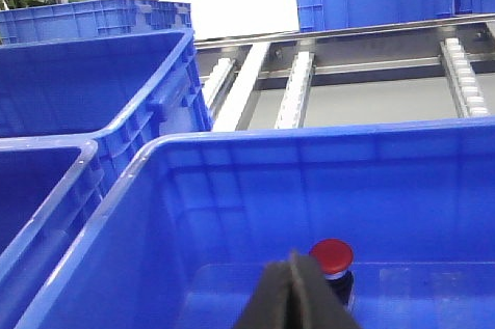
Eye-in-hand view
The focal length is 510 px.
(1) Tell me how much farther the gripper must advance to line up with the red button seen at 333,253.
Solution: about 28.9 centimeters
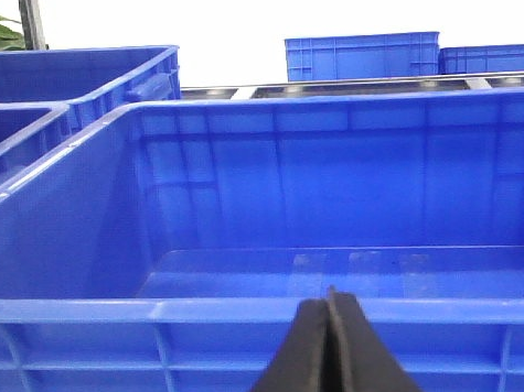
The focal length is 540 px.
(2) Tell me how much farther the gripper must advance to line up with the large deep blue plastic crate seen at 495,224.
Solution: about 38.9 centimeters
